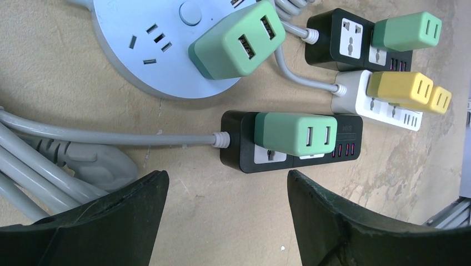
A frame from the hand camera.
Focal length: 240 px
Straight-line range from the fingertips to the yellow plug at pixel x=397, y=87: 0.193 metres.
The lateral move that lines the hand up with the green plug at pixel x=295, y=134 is 0.043 metres to the right.
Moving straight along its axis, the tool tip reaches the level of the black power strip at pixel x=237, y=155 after 0.030 metres.
